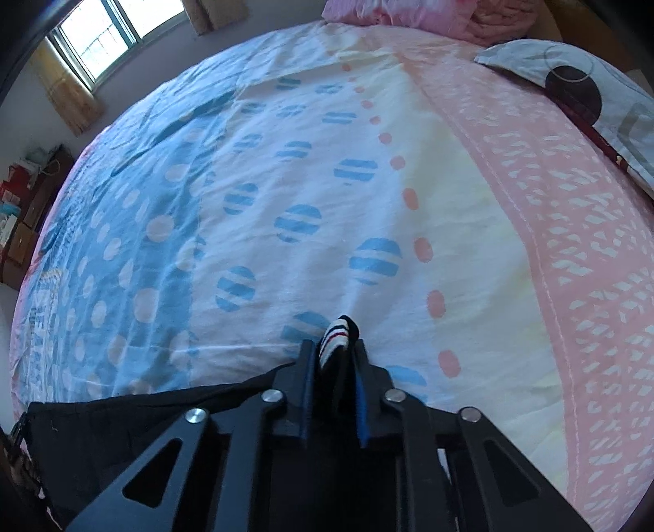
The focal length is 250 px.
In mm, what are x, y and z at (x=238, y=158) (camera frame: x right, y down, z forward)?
(-84, -112, 202)

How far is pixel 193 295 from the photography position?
15.8 centimetres

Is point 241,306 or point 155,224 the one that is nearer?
point 241,306

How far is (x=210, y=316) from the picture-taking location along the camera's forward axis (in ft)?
0.487

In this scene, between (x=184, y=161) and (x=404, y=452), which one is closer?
(x=404, y=452)

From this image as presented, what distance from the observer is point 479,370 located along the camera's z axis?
0.105 m

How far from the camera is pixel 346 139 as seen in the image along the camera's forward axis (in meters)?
0.179

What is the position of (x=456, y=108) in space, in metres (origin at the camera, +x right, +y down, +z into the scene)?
(0.119, -0.161, 0.171)

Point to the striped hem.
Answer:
(335,338)

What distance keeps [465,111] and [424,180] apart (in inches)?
4.42

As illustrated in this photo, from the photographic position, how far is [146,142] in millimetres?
314

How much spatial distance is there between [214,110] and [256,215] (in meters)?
0.246

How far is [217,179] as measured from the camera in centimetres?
19.8

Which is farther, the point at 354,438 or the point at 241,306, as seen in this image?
the point at 241,306

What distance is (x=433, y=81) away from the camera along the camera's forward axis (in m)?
0.194

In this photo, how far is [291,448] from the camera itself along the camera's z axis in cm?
6.0

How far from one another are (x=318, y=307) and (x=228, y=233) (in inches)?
3.52
